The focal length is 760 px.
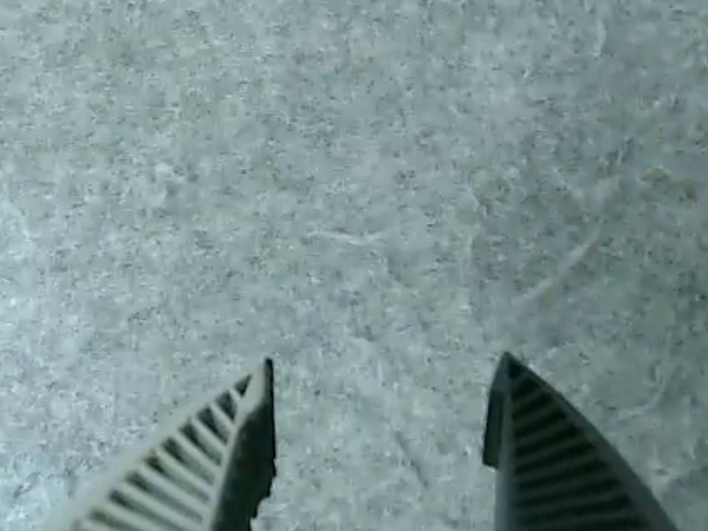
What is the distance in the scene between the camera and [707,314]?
0.246 m

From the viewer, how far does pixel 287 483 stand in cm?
25.0

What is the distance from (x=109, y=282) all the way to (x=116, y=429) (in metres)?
0.052

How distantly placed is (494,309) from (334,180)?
7.3 cm

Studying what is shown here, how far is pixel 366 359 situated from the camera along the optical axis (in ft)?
0.839

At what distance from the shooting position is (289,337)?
261 millimetres

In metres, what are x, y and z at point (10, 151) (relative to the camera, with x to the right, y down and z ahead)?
(-0.130, -0.043, 0.291)

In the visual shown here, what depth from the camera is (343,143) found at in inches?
10.81

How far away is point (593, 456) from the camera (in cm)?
10.3

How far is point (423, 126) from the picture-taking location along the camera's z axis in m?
0.272

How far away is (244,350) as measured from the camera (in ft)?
0.856

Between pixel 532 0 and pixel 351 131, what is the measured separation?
0.082 m

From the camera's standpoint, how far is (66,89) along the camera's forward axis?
294mm

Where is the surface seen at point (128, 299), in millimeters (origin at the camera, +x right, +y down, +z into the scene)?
(-81, 12, 271)

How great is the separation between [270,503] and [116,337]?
0.262 feet

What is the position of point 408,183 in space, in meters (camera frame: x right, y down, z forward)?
(0.019, -0.029, 0.268)

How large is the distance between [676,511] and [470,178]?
0.127m

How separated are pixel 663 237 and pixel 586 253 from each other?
0.085 feet
